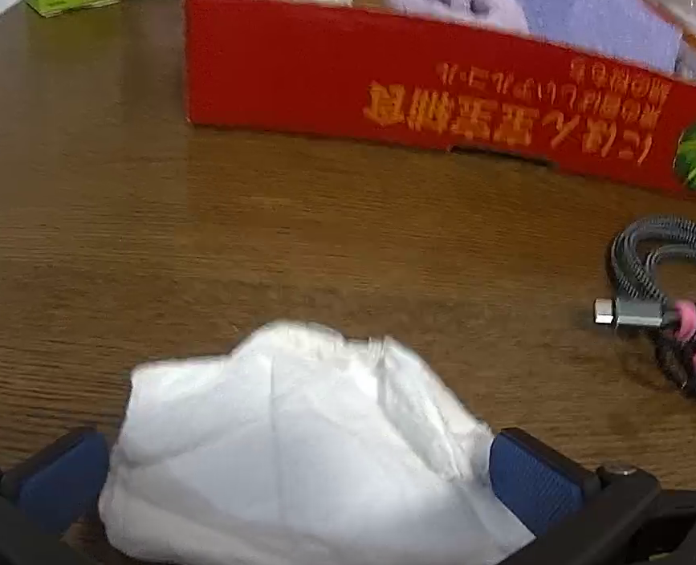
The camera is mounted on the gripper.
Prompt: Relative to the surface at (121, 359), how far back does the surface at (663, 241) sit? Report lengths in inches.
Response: 3.4 inches.

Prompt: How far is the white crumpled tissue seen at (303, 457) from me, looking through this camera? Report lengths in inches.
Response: 5.2 inches.

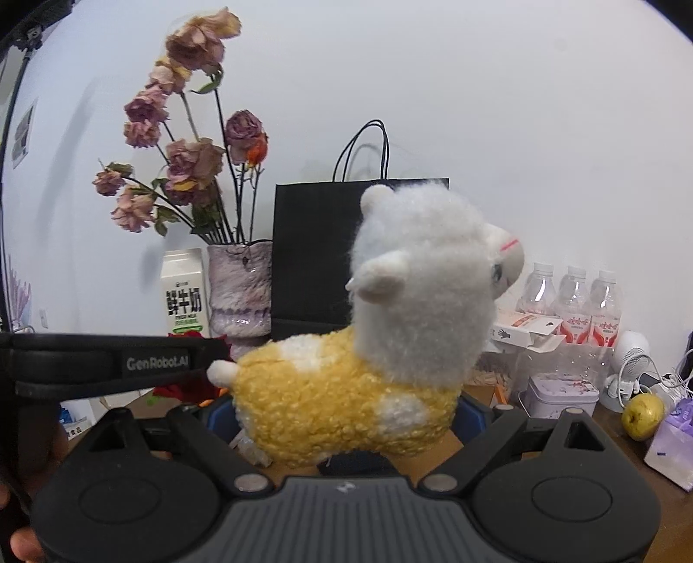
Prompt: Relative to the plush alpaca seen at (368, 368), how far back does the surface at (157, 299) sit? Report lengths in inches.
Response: 23.3 inches.

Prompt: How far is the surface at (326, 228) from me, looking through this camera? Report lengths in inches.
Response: 16.8 inches.

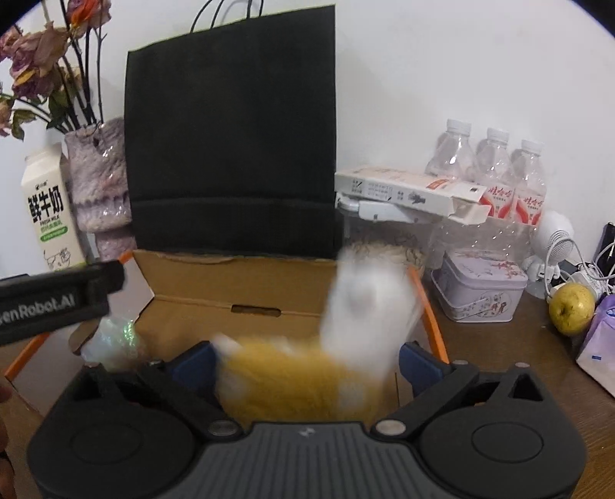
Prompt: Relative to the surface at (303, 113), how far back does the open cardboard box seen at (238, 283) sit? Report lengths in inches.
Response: 3.2 inches.

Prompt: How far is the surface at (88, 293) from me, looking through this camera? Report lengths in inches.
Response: 3.8 inches.

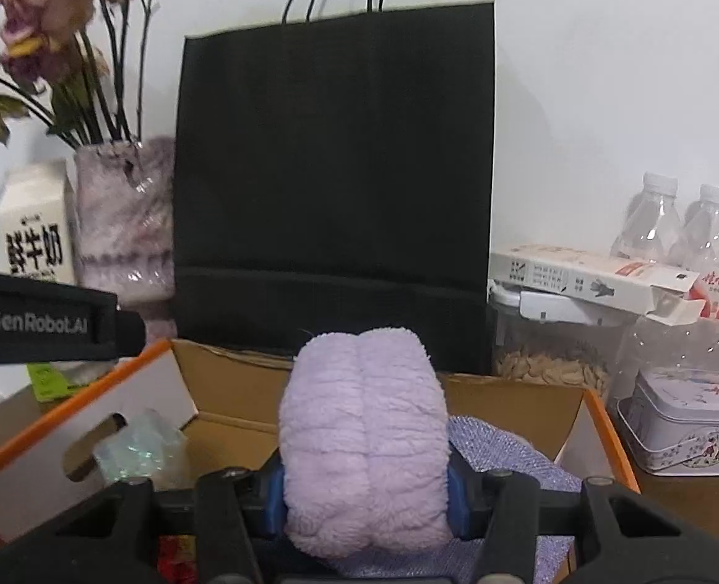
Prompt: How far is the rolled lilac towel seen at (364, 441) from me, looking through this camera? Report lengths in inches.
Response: 4.2 inches.

